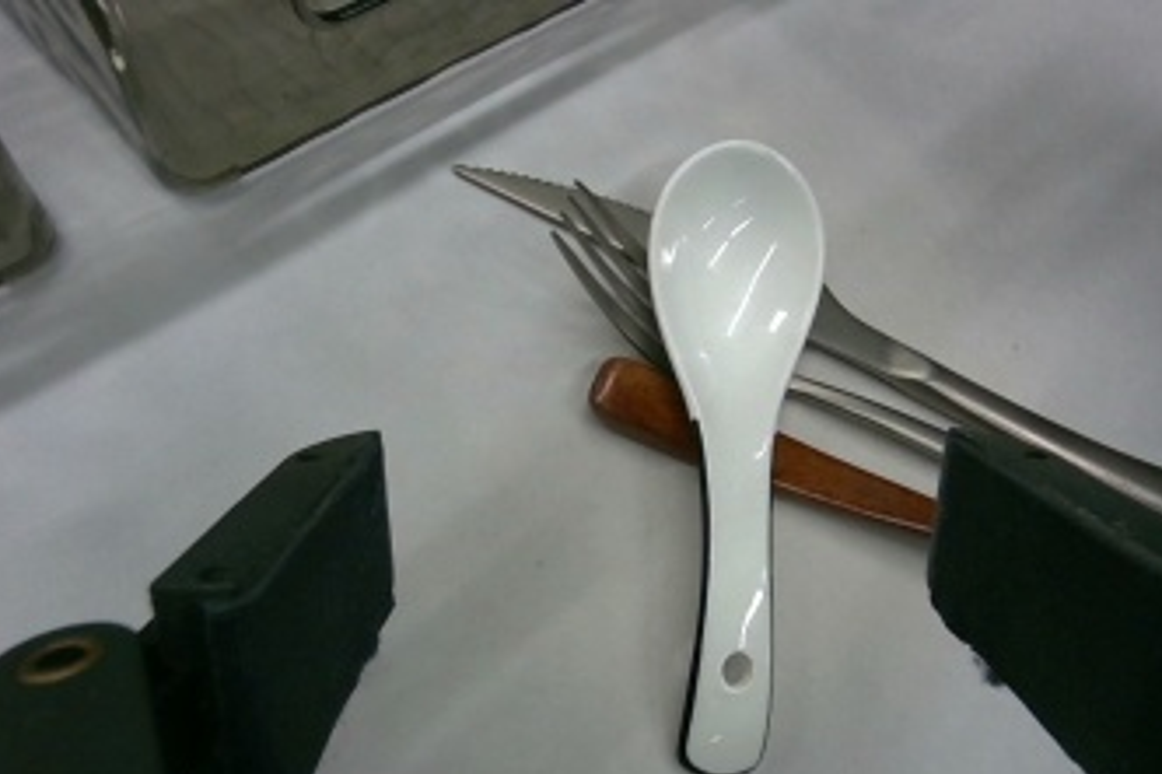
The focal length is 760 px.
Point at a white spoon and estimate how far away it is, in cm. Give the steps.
Location: (740, 229)
Endpoints: (735, 141), (735, 772)
Size in the image = 772 − 141 = 631 px
Actual size ≈ 13.4 cm
Depth = focal length × actual size ÷ size in the image = 760 × 13.4 ÷ 631 = 16.1 cm
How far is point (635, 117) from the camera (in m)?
0.208
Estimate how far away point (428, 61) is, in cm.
18.8
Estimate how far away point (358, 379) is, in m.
0.160
